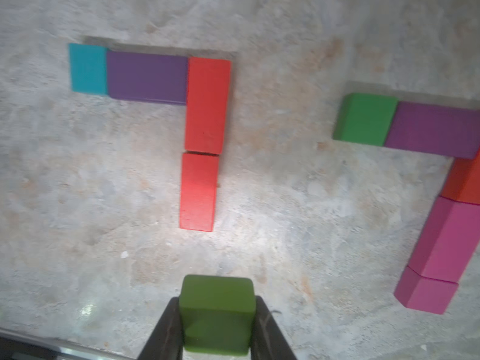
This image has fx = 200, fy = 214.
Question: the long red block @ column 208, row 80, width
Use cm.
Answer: 2.9 cm.

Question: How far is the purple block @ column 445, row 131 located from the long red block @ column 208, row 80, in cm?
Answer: 16.6 cm.

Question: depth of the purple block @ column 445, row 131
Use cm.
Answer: 13.9 cm.

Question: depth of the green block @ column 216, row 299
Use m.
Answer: 0.081 m.

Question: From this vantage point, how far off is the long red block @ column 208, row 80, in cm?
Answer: 14.6 cm.

